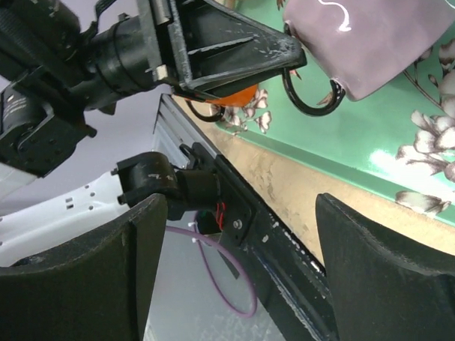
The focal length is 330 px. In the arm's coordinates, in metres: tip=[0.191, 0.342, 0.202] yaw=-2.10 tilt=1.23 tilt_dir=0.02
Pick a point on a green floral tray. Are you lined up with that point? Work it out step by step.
Green floral tray: pixel (442, 142)
Spot straight below the gripper: (437, 190)
Error right in the picture ≈ 0.005 m
Error up in the picture ≈ 0.037 m
Picture right, in the arm's axes = (cos(yaw), sin(yaw)) = (cos(-2.10), sin(-2.10)) = (-0.505, -0.863)
Picture up, in the arm's axes = (-sin(yaw), cos(yaw)) = (0.863, -0.505)
Move = error right × picture right + error up × picture up = 0.005 × (-0.505, -0.863) + 0.037 × (0.863, -0.505) = (0.029, -0.023) m
Goal = tip + move = (0.191, 0.342) + (0.029, -0.023) = (0.220, 0.319) m
Distance to move = √(0.029² + (-0.023)²) = 0.037 m
Lined up (within 0.02 m)? 0.037 ≥ 0.02, so no
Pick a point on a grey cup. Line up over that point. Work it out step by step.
Grey cup: pixel (367, 24)
Spot straight below the gripper: (437, 190)
Error right in the picture ≈ 0.006 m (as if seen from straight overhead; perspective puts the point's pixel left of the landing spot)
Error up in the picture ≈ 0.104 m
Picture right, in the arm's axes = (cos(yaw), sin(yaw)) = (cos(-2.10), sin(-2.10)) = (-0.505, -0.863)
Picture up, in the arm's axes = (-sin(yaw), cos(yaw)) = (0.863, -0.505)
Move = error right × picture right + error up × picture up = 0.006 × (-0.505, -0.863) + 0.104 × (0.863, -0.505) = (0.087, -0.058) m
Goal = tip + move = (0.191, 0.342) + (0.087, -0.058) = (0.278, 0.284) m
Distance to move = √(0.087² + (-0.058)²) = 0.105 m
Lined up already (within 0.02 m)? 0.105 ≥ 0.02, so no
